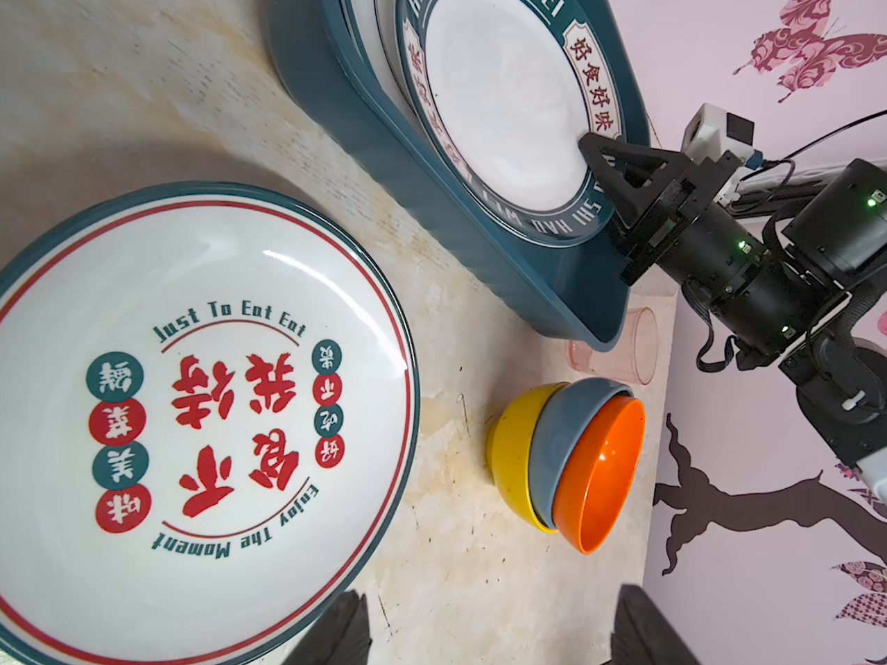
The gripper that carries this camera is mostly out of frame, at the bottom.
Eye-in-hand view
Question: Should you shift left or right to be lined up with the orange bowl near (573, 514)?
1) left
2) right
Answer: 2

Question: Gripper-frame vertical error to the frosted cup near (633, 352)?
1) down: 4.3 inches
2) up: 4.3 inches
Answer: 1

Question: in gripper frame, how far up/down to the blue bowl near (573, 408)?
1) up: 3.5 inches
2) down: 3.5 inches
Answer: 2

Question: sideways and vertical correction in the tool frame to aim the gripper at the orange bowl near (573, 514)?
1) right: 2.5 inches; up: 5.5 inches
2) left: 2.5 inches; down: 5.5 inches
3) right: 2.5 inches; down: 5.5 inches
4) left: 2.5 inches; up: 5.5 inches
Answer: 3

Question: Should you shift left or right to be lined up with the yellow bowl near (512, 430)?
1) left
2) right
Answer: 2

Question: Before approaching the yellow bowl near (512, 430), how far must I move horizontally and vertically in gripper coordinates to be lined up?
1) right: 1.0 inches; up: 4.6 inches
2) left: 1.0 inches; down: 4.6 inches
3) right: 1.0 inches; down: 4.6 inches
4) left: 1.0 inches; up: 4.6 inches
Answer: 3

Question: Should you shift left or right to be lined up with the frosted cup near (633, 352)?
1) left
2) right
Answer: 2

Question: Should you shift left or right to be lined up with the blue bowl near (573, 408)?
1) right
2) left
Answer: 1

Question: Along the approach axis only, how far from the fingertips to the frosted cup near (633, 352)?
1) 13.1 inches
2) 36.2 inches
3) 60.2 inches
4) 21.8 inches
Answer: 1

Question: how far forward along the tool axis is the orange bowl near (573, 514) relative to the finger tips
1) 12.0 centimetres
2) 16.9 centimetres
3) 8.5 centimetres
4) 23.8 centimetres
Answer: 2

